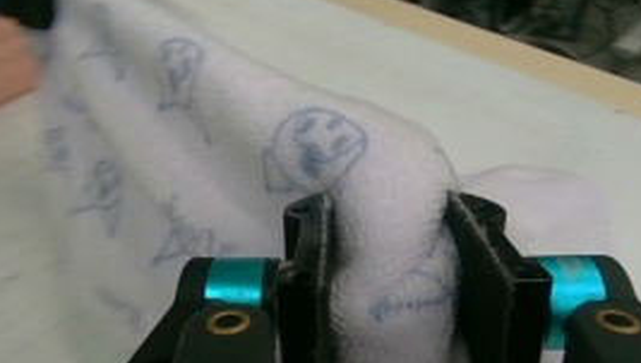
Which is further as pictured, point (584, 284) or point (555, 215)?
point (555, 215)

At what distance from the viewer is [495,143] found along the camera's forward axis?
0.332 m

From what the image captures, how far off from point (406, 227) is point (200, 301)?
38 millimetres

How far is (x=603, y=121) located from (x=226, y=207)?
29.7 centimetres

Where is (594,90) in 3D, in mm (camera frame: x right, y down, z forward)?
(208, -69, 394)

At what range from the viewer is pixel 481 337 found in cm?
8.0

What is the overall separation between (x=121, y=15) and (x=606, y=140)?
0.949 ft

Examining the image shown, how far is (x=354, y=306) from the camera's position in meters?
0.088

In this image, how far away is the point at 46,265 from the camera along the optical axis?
0.284 m

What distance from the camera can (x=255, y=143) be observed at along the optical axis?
0.121m

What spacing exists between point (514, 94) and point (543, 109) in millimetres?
24

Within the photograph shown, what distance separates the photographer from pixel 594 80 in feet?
1.327

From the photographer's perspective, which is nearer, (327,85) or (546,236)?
(546,236)

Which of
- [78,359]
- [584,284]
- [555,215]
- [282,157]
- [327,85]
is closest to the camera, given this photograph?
[584,284]

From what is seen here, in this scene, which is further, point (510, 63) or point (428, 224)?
point (510, 63)

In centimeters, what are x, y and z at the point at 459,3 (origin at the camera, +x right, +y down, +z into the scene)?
(43.5, -55.0, 164.9)

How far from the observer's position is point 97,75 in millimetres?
185

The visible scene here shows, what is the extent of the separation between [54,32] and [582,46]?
1696 millimetres

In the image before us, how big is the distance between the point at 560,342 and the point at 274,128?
71mm

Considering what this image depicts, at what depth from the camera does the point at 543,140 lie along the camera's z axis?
0.330 meters

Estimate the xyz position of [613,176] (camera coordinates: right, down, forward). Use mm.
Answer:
(173, -3, 303)

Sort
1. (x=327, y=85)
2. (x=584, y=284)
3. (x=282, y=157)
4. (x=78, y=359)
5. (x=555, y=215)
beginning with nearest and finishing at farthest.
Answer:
(x=584, y=284), (x=282, y=157), (x=78, y=359), (x=555, y=215), (x=327, y=85)

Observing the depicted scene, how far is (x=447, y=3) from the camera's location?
1669 millimetres
